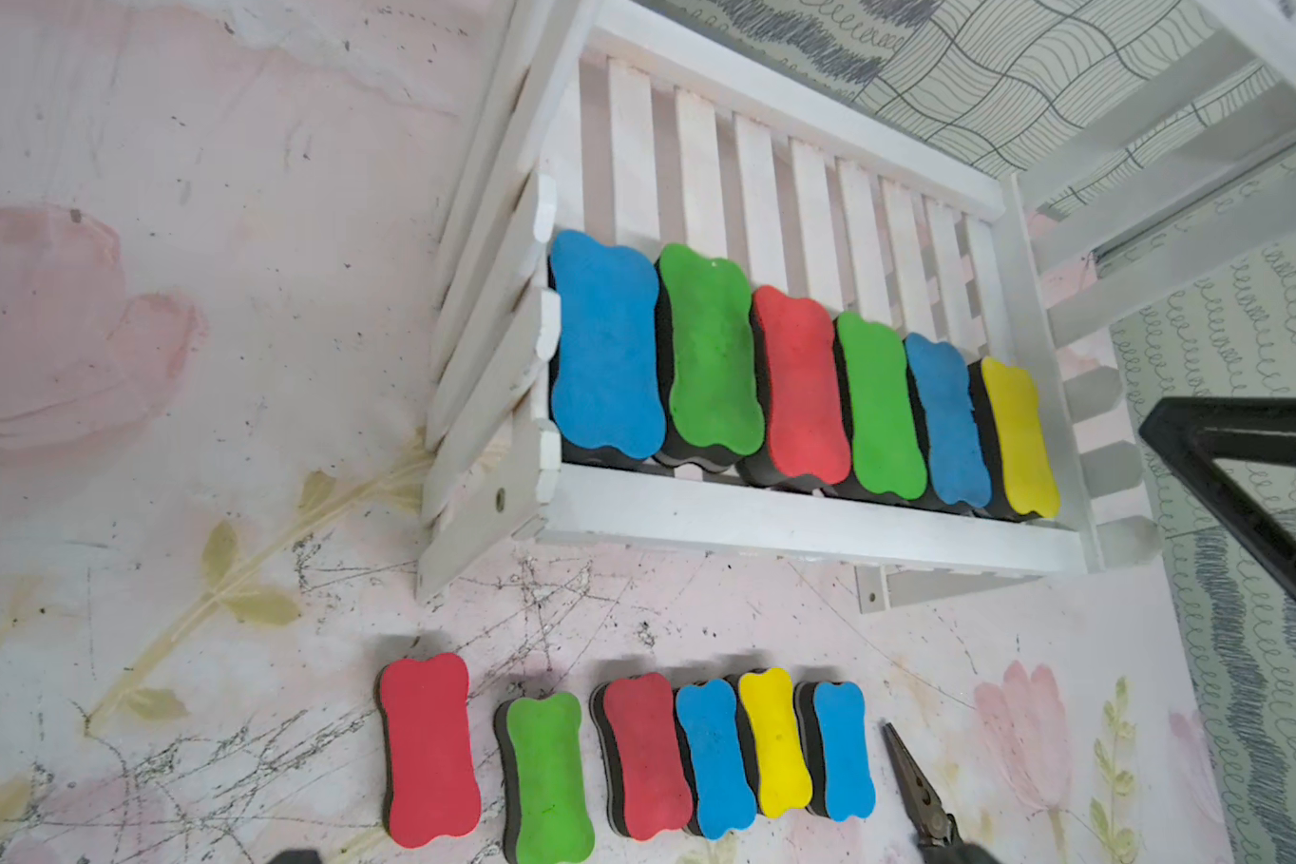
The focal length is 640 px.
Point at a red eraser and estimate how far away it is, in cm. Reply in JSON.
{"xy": [434, 796], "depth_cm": 26.6}
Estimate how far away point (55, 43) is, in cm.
28.8
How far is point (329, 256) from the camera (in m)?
0.323
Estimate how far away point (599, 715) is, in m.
0.317
